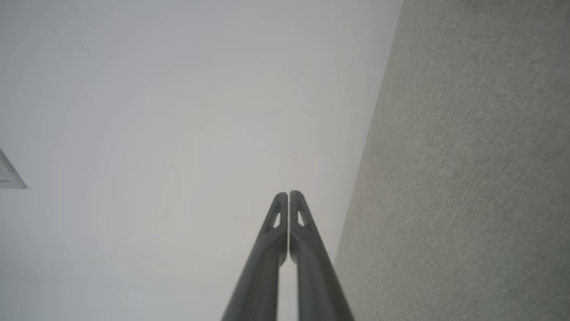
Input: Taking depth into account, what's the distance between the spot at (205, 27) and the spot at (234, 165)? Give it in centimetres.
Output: The distance from the spot at (205, 27) to the spot at (234, 165) is 31.8 centimetres.
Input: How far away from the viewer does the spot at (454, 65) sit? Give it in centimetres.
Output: Seen from the camera, the spot at (454, 65) lies at a depth of 18.4 centimetres.
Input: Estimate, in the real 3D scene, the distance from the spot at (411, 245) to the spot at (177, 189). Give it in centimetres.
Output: The distance of the spot at (411, 245) from the spot at (177, 189) is about 56.9 centimetres.
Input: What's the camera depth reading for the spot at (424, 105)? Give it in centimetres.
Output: In camera coordinates, the spot at (424, 105) has a depth of 22.4 centimetres.
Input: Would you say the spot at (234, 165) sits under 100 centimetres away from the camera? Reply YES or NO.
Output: YES
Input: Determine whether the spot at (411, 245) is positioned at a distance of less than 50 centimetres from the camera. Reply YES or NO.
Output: YES
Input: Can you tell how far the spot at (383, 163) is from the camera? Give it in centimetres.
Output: The camera sees the spot at (383, 163) at a depth of 31.1 centimetres.
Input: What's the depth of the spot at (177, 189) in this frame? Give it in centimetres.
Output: The range from the camera to the spot at (177, 189) is 60.4 centimetres.
